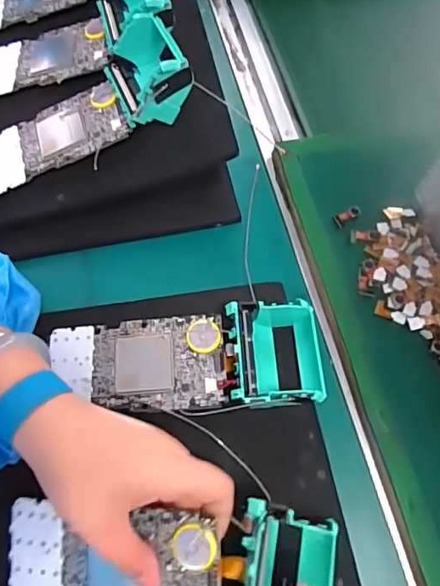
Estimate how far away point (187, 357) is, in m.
0.316
